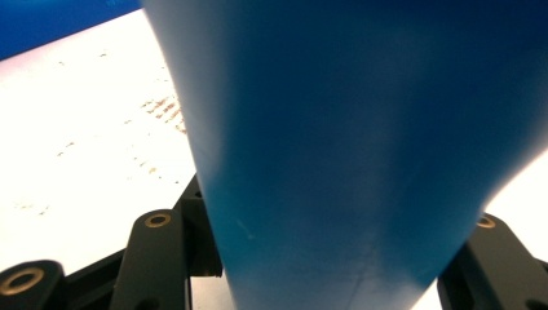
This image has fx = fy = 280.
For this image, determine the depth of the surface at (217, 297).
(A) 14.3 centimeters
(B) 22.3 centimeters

(A) 14.3 centimeters

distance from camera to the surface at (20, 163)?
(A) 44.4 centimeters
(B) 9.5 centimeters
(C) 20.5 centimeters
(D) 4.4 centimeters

(C) 20.5 centimeters

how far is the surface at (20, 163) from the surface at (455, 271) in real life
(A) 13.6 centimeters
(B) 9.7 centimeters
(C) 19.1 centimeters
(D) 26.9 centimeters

(D) 26.9 centimeters

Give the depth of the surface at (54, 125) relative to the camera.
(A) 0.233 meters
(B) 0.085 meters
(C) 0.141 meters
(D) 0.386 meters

(A) 0.233 meters

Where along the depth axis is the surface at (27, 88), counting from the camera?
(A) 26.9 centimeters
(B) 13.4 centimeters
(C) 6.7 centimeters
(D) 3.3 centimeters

(A) 26.9 centimeters

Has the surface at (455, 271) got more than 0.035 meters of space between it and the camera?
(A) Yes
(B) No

(A) Yes

